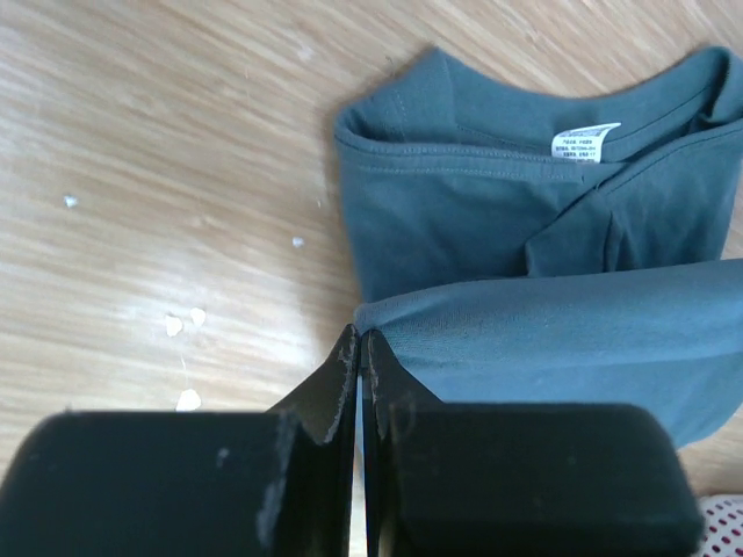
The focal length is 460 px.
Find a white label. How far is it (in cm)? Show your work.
Location: (578, 144)
Edge pixels: (586, 128), (586, 160)
Span in pixels = 160 - 128 = 32 px
Actual span: about 1.5 cm
Depth = focal length * actual span / span in pixels = 460 * 1.5 / 32 = 21.6 cm
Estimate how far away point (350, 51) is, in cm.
16.7
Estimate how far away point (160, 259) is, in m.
0.173
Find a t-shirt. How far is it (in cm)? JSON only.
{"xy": [493, 243], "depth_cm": 21.7}
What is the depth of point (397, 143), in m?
0.178
